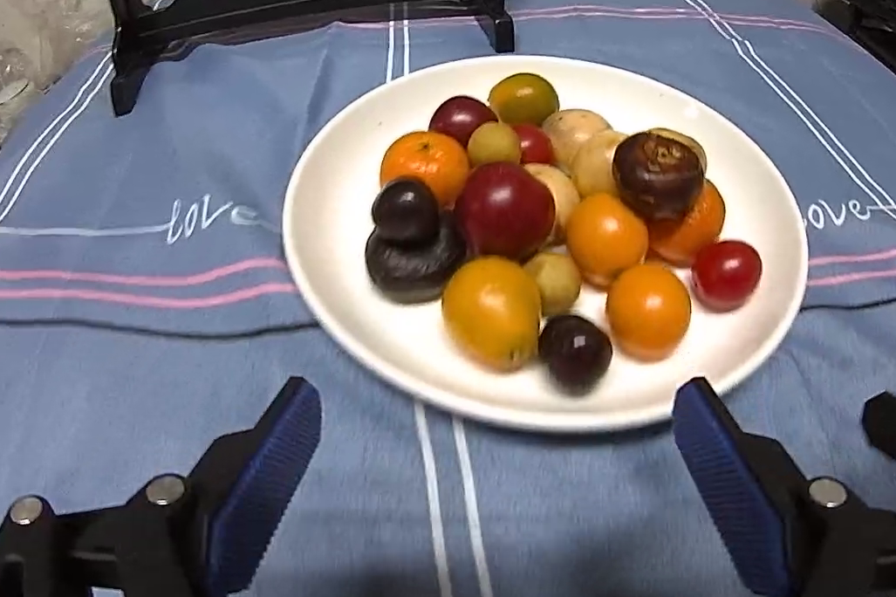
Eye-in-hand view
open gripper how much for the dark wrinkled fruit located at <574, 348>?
About 3 cm, judging by the image.
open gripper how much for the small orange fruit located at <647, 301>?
About 3 cm, judging by the image.
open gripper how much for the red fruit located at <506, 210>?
About 4 cm, judging by the image.
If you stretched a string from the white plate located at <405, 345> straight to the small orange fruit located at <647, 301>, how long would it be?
Looks like 10 cm.
